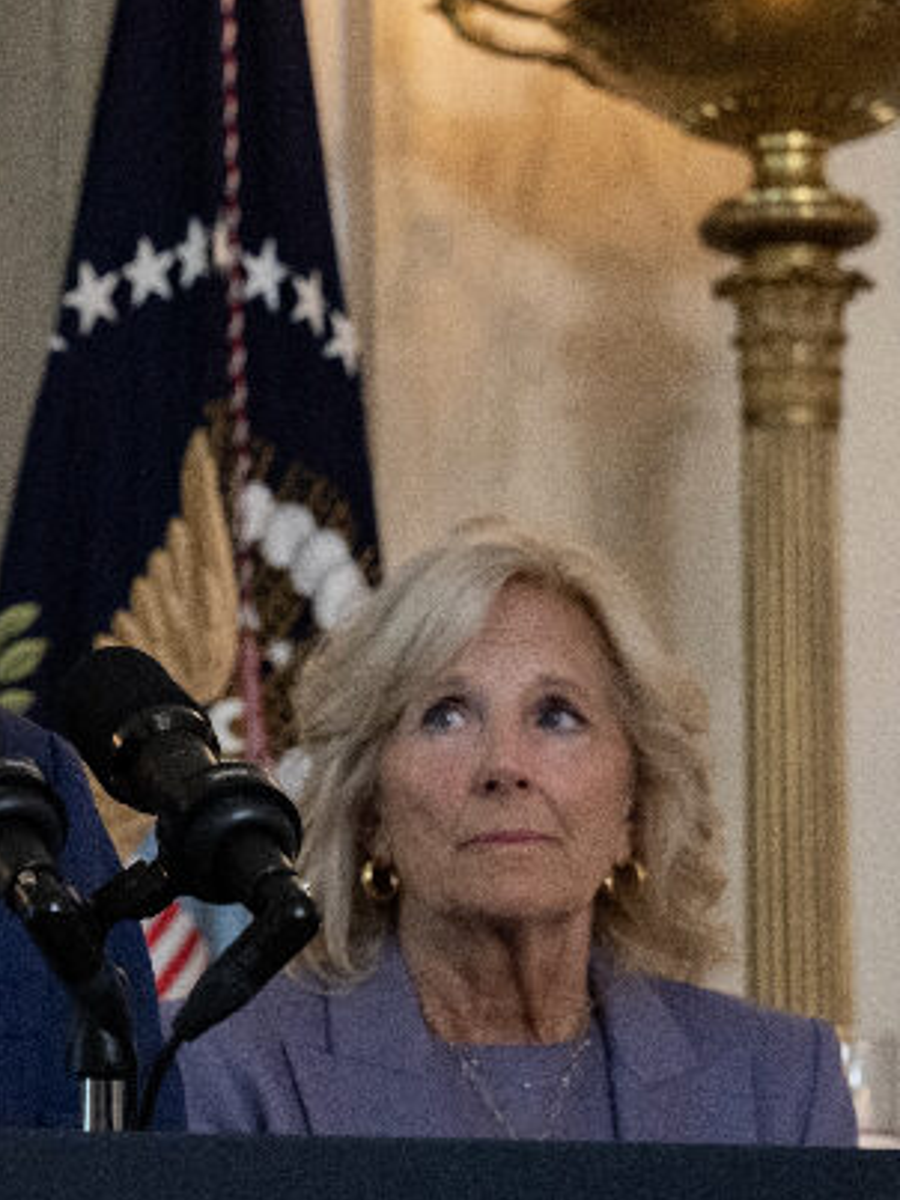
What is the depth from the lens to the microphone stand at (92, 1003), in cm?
291.7
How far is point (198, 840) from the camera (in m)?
2.926
